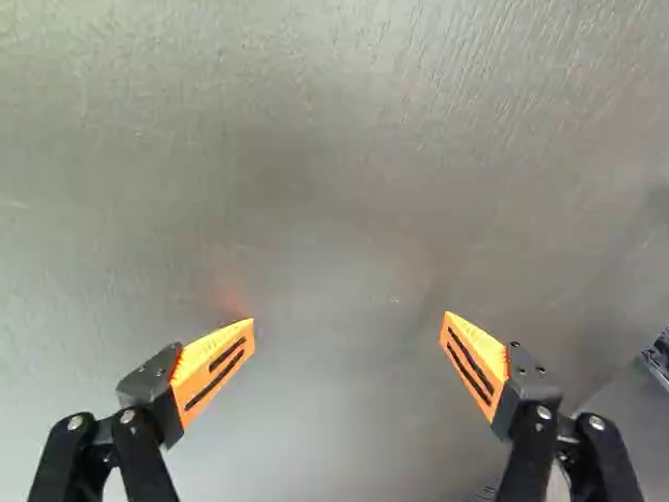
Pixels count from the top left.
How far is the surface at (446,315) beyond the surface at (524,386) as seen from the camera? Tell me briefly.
About 7 centimeters further away.

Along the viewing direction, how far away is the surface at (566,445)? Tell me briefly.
Estimated at 10 centimeters.

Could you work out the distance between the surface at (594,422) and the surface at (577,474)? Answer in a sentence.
It comes to 2 centimeters.

